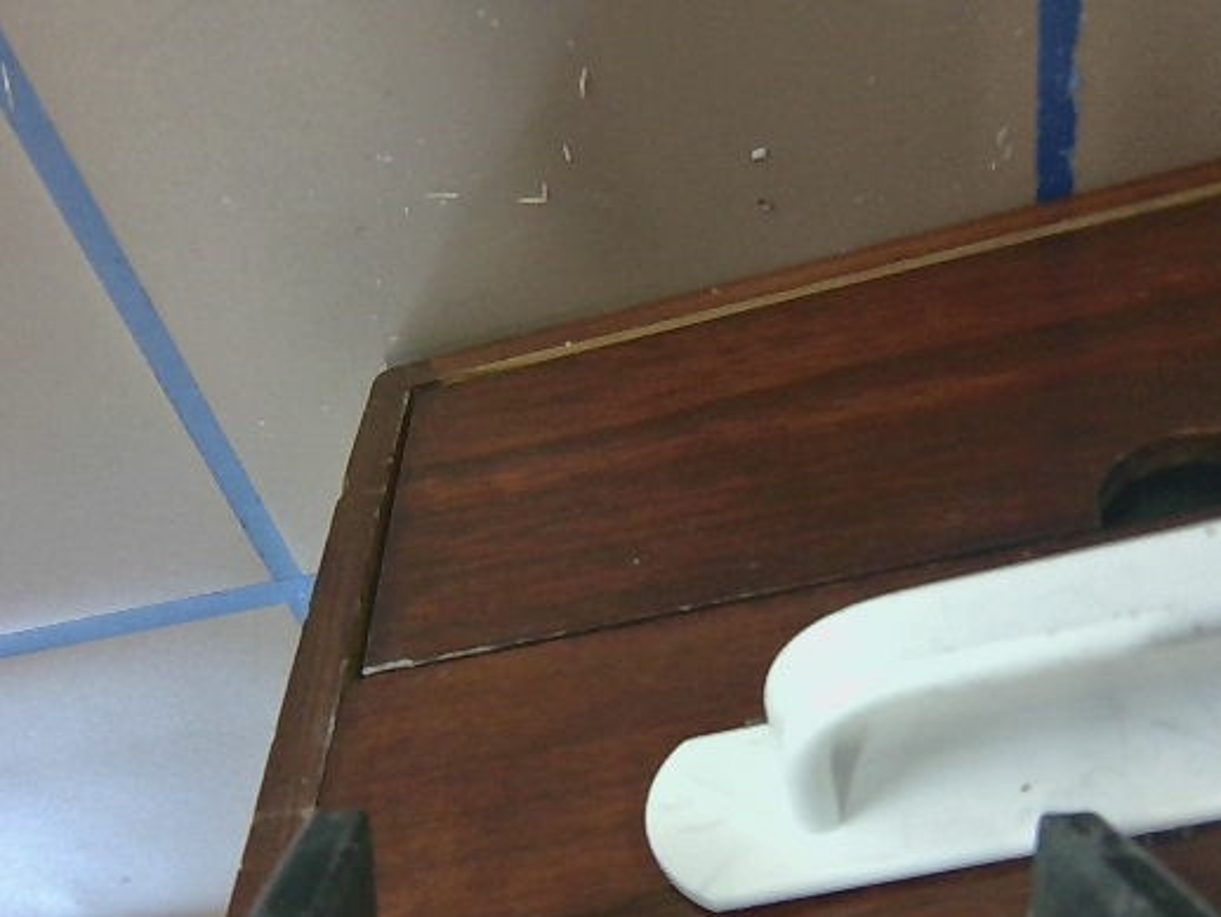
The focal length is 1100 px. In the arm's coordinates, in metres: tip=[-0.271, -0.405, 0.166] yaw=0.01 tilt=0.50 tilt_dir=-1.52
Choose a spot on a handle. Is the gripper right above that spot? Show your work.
Handle: at (981, 710)
Going straight down, the gripper lands at: (658, 272)
Error right in the image ≈ 0.040 m
Error up in the image ≈ 0.011 m, after correcting for the viewing angle (in raw pixels, the point is below the landing spot)
Image right, in the arm's axes = (cos(yaw), sin(yaw)) = (cos(0.01), sin(0.01)) = (1.000, 0.010)
Image up, in the arm's axes = (-sin(yaw), cos(yaw)) = (-0.010, 1.000)
Move = error right * image right + error up * image up = 0.040 * (1.000, 0.010) + 0.011 * (-0.010, 1.000) = (0.040, 0.011) m
Goal = tip + move = (-0.271, -0.405) + (0.040, 0.011) = (-0.231, -0.394) m
Distance to move = sqrt(0.040^2 + 0.011^2) = 0.041 m
Lined up (within 0.02 m)? 0.041 >= 0.02, so no
